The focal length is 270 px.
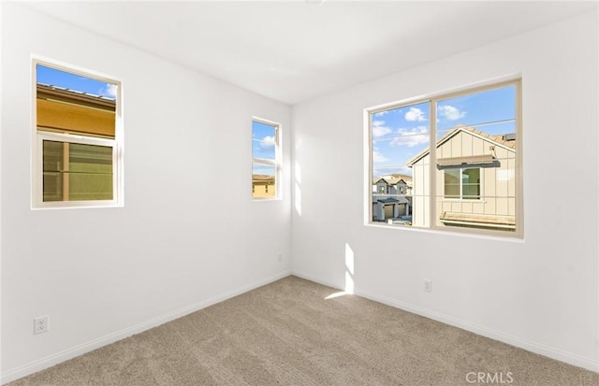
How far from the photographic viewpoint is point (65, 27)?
2.17m

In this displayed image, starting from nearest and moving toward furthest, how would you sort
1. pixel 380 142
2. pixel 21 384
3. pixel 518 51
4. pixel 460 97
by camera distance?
1. pixel 21 384
2. pixel 518 51
3. pixel 460 97
4. pixel 380 142

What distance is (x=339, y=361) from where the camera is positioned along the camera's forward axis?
84.8 inches

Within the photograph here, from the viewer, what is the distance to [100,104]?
2449 millimetres

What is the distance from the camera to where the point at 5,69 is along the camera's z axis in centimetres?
190

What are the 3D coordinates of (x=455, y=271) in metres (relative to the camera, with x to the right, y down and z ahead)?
(1.57, 0.79, 2.71)

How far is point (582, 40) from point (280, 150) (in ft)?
10.9

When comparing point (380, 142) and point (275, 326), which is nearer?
point (275, 326)

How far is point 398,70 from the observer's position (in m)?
3.07

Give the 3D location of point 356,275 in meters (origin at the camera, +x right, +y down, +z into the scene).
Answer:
(0.74, 1.08, 3.52)

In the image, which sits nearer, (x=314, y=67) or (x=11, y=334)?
(x=11, y=334)

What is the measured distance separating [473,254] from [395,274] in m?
0.86

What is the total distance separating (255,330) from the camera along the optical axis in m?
2.62

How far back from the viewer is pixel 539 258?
226 centimetres

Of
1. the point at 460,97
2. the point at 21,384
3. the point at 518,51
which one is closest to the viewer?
the point at 21,384

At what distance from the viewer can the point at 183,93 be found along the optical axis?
294cm

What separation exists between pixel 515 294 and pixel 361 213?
168cm

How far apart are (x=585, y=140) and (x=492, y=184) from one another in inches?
28.6

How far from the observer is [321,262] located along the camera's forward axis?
392cm

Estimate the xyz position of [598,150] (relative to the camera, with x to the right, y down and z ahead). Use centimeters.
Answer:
(225, -32, 202)

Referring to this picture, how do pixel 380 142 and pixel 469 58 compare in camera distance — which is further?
pixel 380 142

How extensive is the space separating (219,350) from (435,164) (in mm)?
2844

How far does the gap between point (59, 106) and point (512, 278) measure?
4153 millimetres
